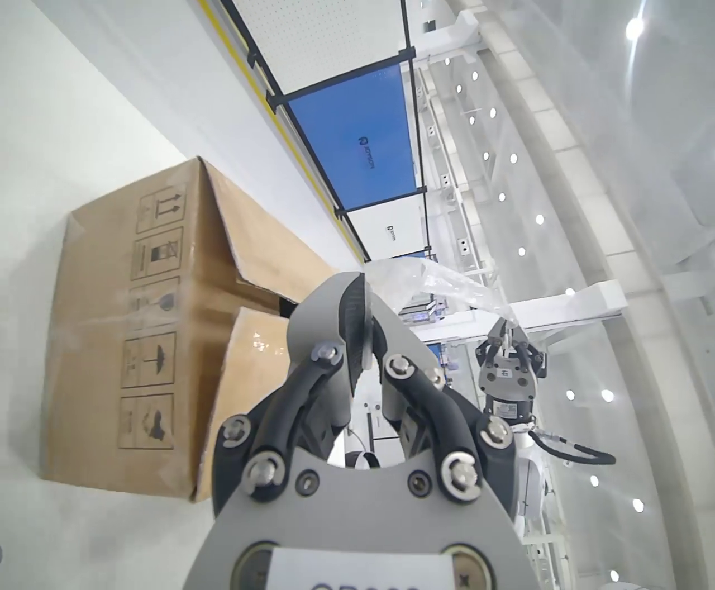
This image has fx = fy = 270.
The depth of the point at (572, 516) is 15.3ft.
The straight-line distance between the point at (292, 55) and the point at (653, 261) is 17.5ft.
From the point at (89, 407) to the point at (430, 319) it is 21.3ft.
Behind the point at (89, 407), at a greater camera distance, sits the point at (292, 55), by 5.3ft.
